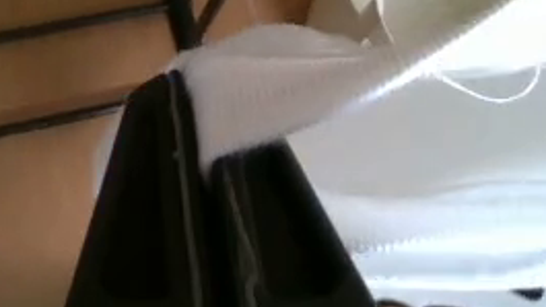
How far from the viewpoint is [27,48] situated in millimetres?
1129

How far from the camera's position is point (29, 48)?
113.0 centimetres

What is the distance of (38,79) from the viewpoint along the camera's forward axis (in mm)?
1121

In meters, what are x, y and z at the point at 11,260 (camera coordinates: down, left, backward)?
(0.176, 0.424, -1.042)

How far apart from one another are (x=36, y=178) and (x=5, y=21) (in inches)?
11.21

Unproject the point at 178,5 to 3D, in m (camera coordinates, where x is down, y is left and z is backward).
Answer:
(-0.265, 0.169, -1.175)

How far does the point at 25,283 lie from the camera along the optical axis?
103.9 centimetres

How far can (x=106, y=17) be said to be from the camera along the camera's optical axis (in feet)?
3.77

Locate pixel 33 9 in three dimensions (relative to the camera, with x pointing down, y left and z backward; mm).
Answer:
(-257, 422, -1126)

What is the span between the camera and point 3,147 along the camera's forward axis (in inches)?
42.45

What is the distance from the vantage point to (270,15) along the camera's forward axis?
1225 mm

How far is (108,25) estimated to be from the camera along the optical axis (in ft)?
3.86

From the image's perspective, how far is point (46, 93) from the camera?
112.0 cm
